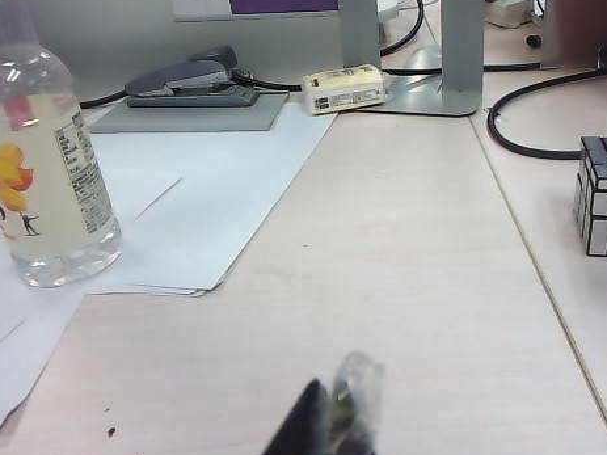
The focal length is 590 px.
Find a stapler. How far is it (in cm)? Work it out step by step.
Position in the image: (198, 80)
Edges: (191, 57), (191, 106)
Size in pixels = 106 - 57 = 49 px
Physical size ≈ 5.2 cm
Depth = focal length · physical size / size in pixels = 590 · 5.2 / 49 = 62.6 cm
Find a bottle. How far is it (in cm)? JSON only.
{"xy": [17, 109], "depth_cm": 33.1}
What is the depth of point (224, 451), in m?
0.27
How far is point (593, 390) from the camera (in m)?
0.29
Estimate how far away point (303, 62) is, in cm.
65.6
